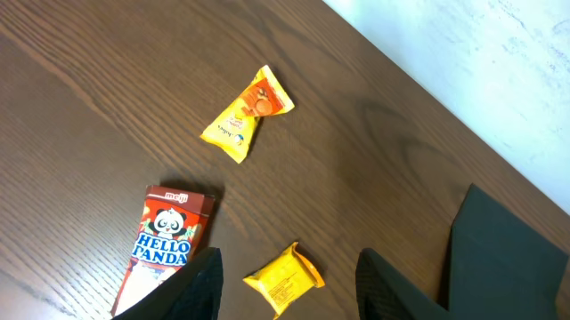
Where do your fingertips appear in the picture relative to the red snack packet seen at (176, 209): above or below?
The fingertips appear below the red snack packet seen at (176, 209) in the picture.
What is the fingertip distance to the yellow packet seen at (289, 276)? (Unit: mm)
approx 271 mm
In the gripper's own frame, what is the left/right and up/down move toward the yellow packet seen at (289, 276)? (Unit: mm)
It's 3 mm to the right and 204 mm down in the gripper's frame.
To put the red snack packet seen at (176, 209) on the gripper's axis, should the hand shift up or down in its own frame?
It's down.
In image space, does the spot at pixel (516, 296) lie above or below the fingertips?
The spot at pixel (516, 296) appears below the fingertips in the image.
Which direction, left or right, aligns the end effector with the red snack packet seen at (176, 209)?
That's left.
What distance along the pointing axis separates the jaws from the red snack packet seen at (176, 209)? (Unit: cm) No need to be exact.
19 cm from the fingertips.
